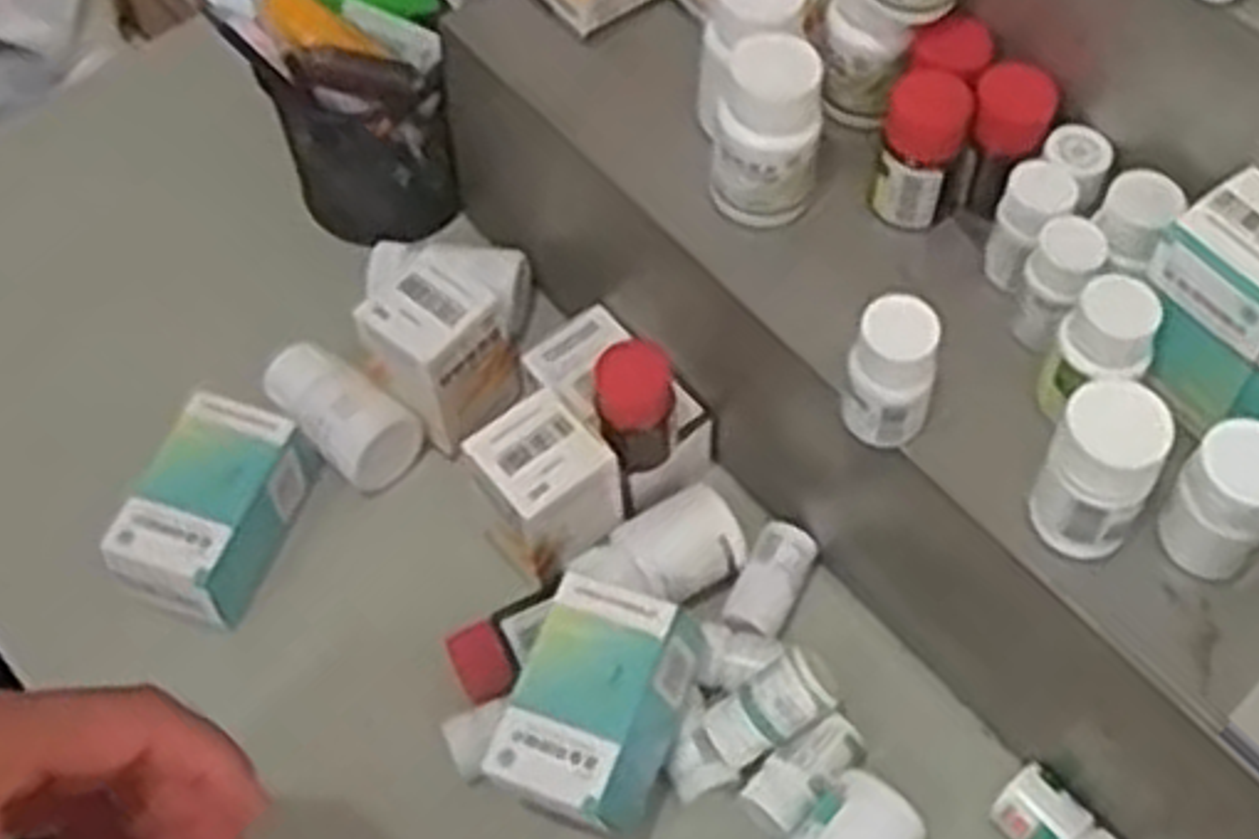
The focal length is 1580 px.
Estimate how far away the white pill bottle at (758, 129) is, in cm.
56.5
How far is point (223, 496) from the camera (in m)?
0.608
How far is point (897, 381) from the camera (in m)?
0.498
